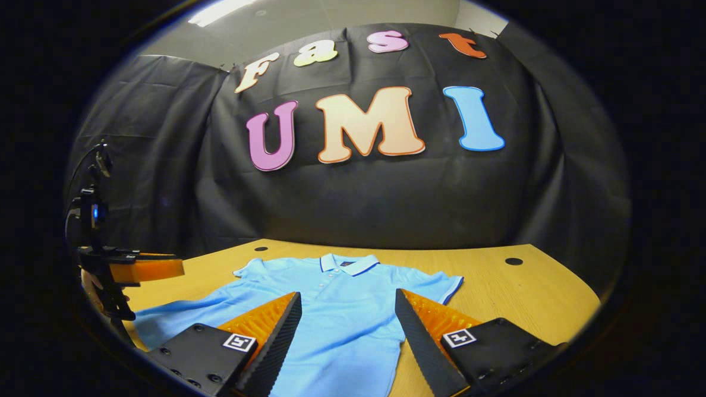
Of the surface at (467, 170) and the surface at (322, 299), which lies nearer to the camera? The surface at (322, 299)
Looking at this photo, what's the depth of the surface at (402, 332)? 0.210 m
Could you check if the surface at (444, 154) is closer to the camera than 0.4 m? No
Guess how far the surface at (305, 225) is from the lens. 0.711 m
Depth estimate for the surface at (209, 169), please. 0.802 m
depth of the surface at (406, 227) 0.602 m
